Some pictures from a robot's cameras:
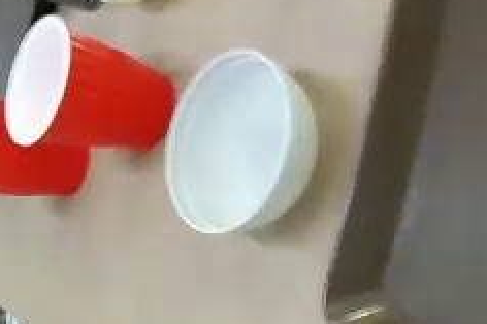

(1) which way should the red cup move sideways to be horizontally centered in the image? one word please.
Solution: right
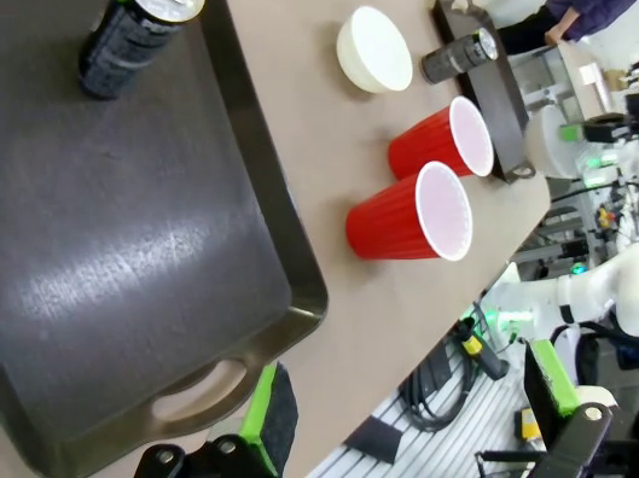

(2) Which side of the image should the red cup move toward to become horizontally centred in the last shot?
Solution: left
